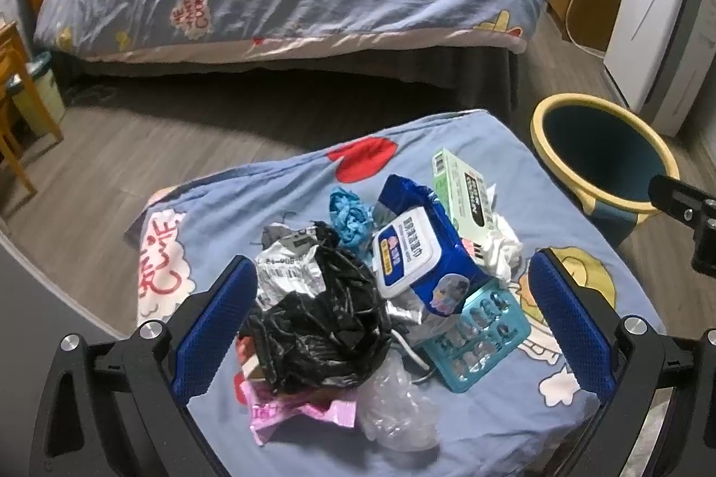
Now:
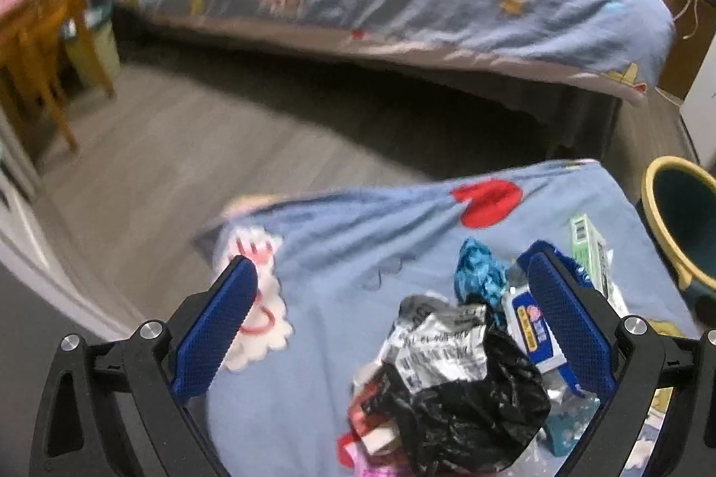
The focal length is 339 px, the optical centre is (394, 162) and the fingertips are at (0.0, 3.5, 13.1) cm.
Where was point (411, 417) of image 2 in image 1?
[261, 331]
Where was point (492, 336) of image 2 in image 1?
[324, 252]
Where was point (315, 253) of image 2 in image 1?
[210, 221]
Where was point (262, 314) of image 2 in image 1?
[171, 277]
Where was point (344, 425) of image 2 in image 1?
[237, 363]
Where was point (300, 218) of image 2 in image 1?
[199, 195]
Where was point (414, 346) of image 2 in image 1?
[259, 266]
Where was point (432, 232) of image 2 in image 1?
[309, 189]
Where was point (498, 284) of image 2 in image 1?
[361, 222]
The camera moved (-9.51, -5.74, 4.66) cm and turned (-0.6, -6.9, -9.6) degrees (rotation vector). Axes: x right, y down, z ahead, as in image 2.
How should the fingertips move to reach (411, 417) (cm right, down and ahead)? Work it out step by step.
Match in image 1: (261, 331)
Lens distortion: too large to triangulate
Depth ≈ 16.6 cm
Right of the camera ≈ 1.1 cm
Down from the camera ≈ 15.8 cm
From the fingertips = (right, down, depth) - fingertips = (1.1, 15.8, 16.6) - (0.0, 3.5, 13.1) = (1.1, 12.3, 3.5) cm
Would closing now pinch that exact spot? no
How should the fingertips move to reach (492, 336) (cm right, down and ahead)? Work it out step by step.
Match in image 1: (324, 252)
Lens distortion: too large to triangulate
Depth ≈ 19.1 cm
Right of the camera ≈ 6.3 cm
Down from the camera ≈ 11.3 cm
From the fingertips = (right, down, depth) - fingertips = (6.3, 11.3, 19.1) - (0.0, 3.5, 13.1) = (6.3, 7.8, 6.0) cm
Would closing now pinch that exact spot? no
